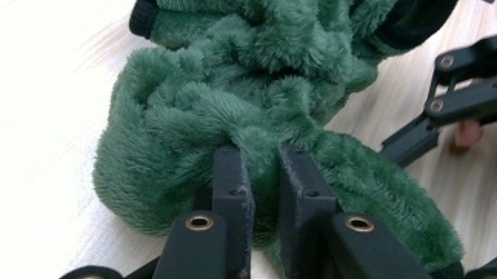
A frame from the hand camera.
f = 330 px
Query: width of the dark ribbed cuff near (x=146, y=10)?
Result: Close to 0.012 m.
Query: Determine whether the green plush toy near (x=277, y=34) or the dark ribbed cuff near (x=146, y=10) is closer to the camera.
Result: Going with the green plush toy.
